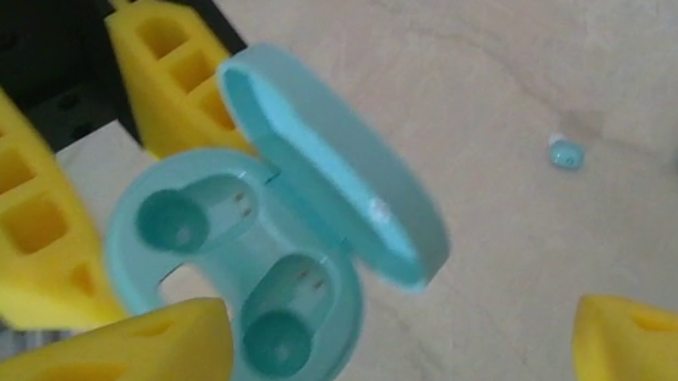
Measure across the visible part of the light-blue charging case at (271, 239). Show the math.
True size ≈ 5.3 cm
Edges: (181, 154), (361, 324)
Size in pixels = √((361 - 181)² + (324 - 154)²) = 248 px
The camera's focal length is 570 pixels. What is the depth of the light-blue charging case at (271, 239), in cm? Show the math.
Distance from the camera = focal length × true size / size in pixels = 570 × 5.3 / 248 = 12.2 cm
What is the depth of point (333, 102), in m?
0.10
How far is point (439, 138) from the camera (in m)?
0.40
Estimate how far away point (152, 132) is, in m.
0.16
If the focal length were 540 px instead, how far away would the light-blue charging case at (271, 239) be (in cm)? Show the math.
Distance from the camera = focal length × true size / size in pixels = 540 × 5.3 / 248 = 11.5 cm
